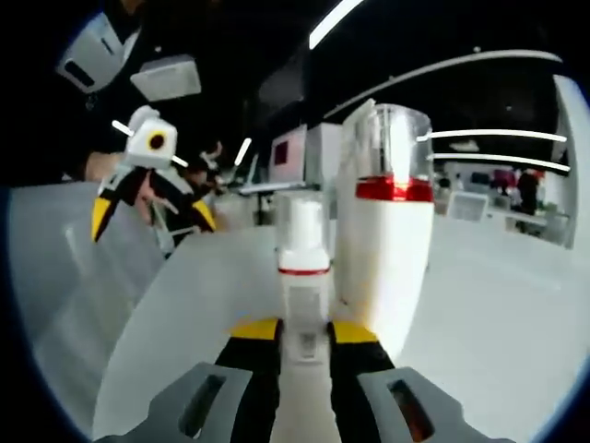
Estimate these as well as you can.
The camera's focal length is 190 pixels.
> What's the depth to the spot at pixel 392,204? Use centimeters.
8.4cm
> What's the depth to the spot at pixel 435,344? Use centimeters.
12.0cm
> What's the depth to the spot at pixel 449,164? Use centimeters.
379.9cm
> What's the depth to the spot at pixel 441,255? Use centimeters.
32.7cm
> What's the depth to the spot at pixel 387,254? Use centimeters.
8.9cm
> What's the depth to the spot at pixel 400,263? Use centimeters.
8.8cm
